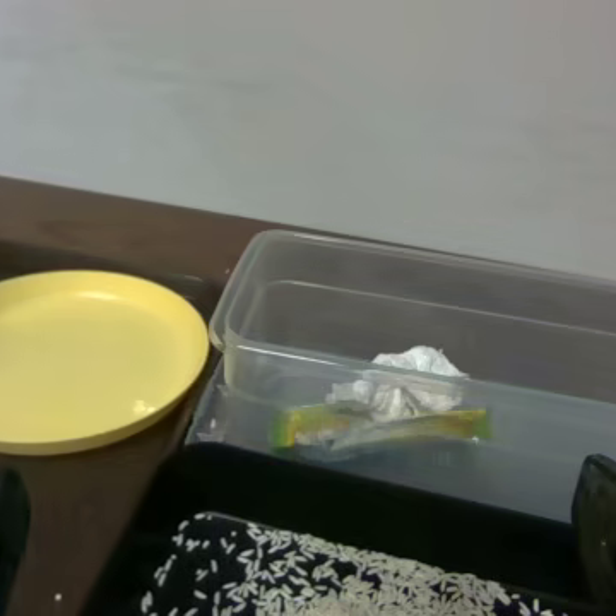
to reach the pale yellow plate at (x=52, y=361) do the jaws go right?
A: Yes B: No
B: No
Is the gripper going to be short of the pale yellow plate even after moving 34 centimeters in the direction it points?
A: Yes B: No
B: No
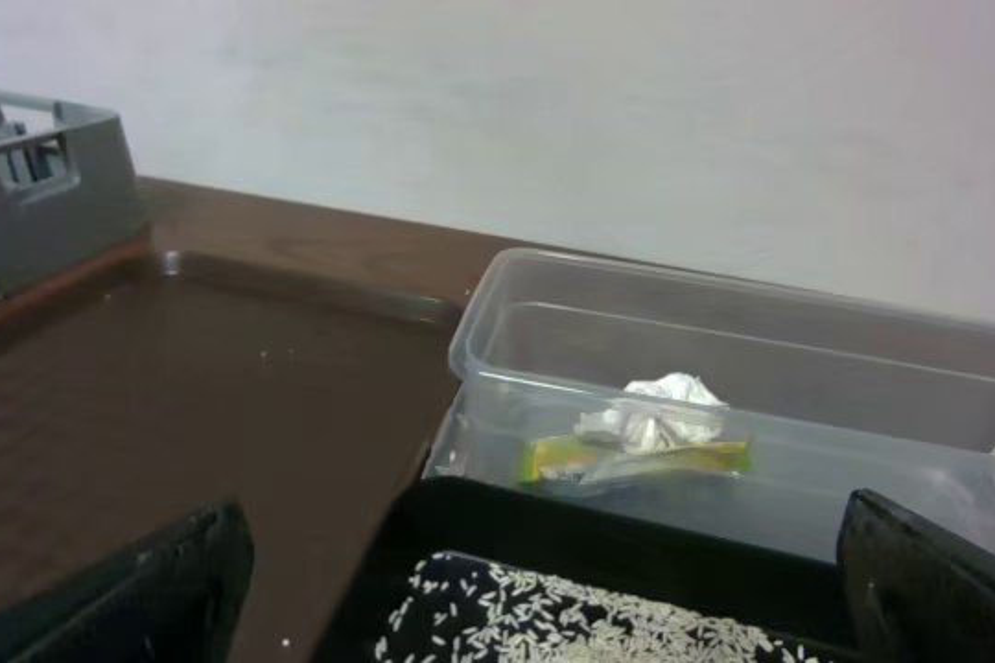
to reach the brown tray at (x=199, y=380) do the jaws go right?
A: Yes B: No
B: No
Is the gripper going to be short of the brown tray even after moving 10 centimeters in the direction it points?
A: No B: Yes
B: Yes
